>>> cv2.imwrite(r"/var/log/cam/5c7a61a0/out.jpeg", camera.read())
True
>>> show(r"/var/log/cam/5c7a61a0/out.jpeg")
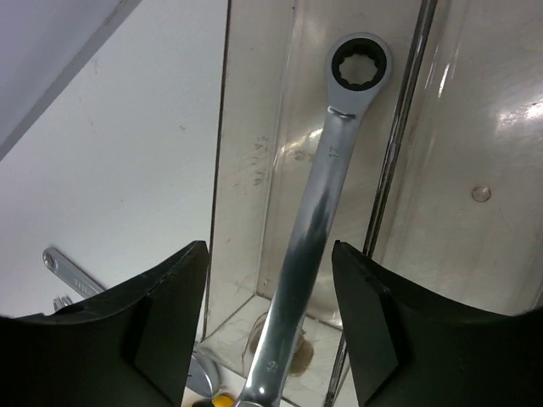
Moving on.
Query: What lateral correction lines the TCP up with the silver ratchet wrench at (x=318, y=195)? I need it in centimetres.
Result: 2.5 right
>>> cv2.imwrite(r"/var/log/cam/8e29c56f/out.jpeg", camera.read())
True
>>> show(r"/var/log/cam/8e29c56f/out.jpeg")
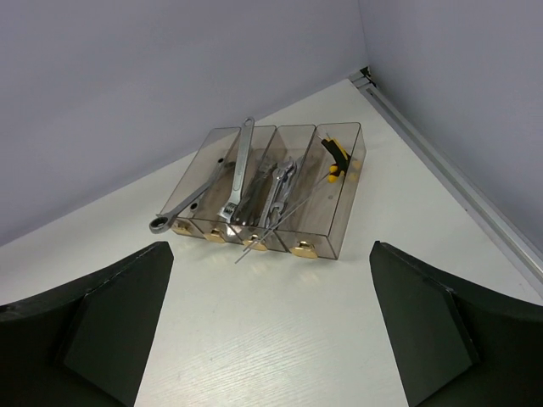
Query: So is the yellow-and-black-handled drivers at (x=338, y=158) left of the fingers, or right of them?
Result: right
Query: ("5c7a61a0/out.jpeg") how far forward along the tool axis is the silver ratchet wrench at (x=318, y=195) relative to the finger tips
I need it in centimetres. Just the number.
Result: 2.9
